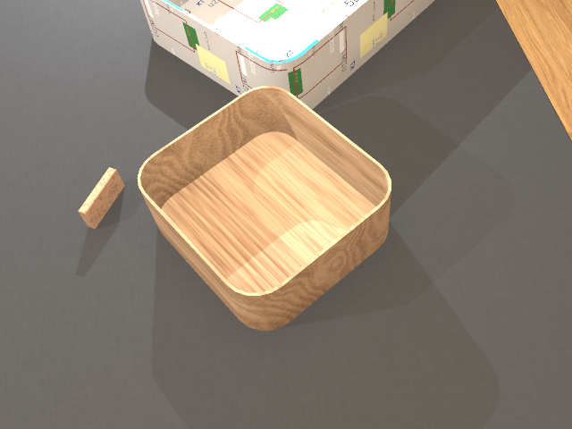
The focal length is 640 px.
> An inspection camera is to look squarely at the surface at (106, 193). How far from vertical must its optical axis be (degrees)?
90 degrees
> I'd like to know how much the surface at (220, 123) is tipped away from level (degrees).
90 degrees
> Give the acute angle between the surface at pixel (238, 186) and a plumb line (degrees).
90 degrees
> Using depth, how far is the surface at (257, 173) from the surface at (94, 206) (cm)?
16.7 centimetres
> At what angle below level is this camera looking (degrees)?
56 degrees
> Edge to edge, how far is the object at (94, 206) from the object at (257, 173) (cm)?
5.1 centimetres
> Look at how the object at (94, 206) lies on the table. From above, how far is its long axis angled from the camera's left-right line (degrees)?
66 degrees
